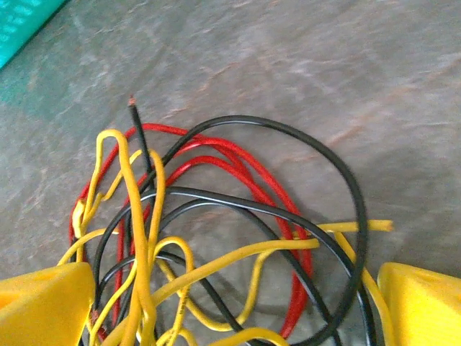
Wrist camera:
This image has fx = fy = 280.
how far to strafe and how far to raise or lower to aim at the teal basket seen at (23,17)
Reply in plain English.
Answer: Needs 0.139m to the left and 0.082m up to point at the teal basket seen at (23,17).
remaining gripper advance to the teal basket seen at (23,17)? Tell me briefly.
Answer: 0.141m along the approach axis.
